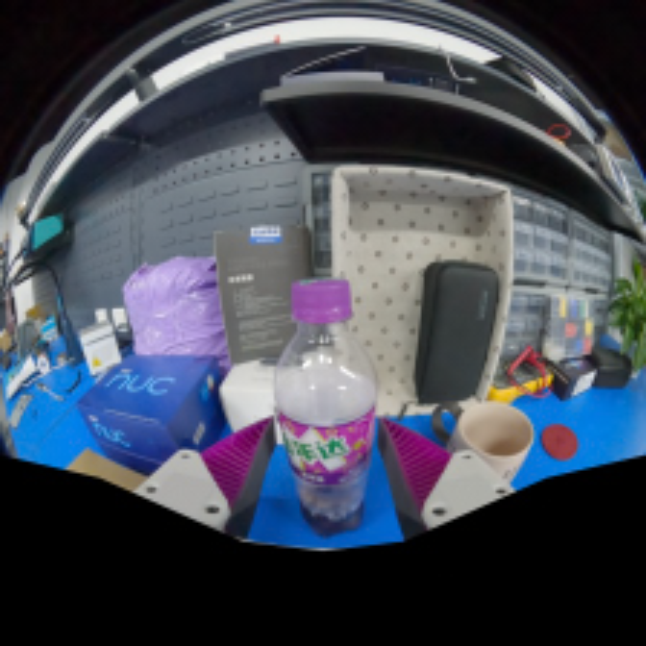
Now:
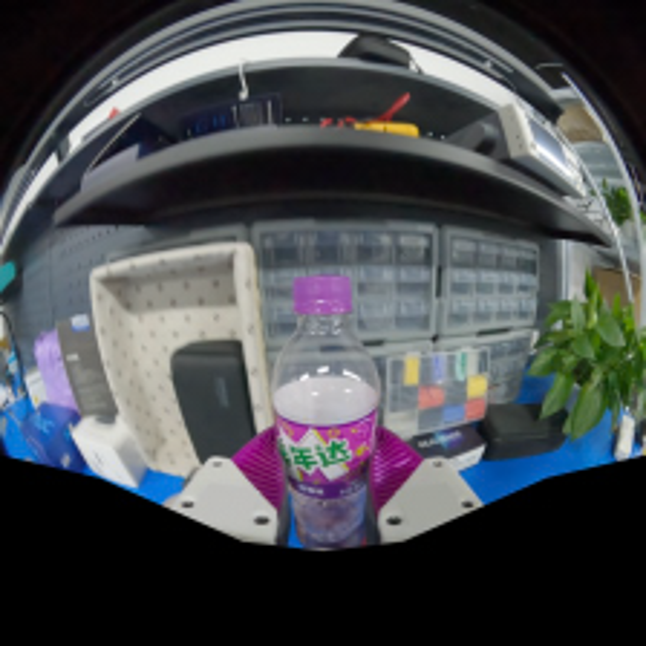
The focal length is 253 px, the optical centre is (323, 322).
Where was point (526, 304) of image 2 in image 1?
[604, 274]
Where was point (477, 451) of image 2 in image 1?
[591, 374]
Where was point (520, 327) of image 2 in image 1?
[602, 291]
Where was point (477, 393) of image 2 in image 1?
[588, 332]
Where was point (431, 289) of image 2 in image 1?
[566, 251]
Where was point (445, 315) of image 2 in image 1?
[573, 271]
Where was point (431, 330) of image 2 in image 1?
[566, 280]
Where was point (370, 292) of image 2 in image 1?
[539, 245]
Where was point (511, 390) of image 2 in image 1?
[595, 343]
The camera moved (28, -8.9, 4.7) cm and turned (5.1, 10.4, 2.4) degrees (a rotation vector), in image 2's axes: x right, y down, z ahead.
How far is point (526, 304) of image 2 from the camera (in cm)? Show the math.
In image 1: (604, 274)
Lens distortion: too large to triangulate
Depth ≈ 39.4 cm
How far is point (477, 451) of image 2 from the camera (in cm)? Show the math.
In image 1: (591, 374)
Lens distortion: too large to triangulate
Depth ≈ 30.6 cm
